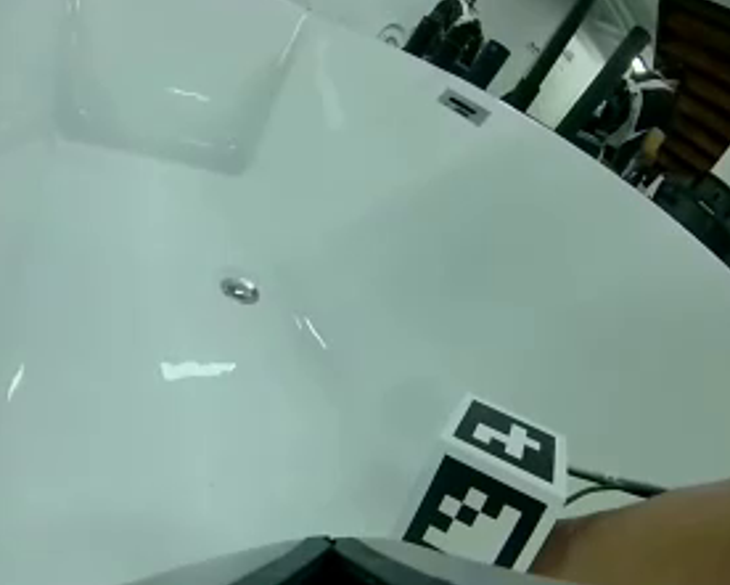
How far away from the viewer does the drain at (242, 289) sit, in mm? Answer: Around 644 millimetres.
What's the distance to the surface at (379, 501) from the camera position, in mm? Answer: Around 461 millimetres.
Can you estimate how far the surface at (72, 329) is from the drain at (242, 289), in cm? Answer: Around 28.2 centimetres.
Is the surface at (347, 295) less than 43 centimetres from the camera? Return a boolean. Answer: False
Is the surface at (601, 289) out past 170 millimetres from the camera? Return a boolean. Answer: True
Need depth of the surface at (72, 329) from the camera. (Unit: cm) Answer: Around 40.8 centimetres.
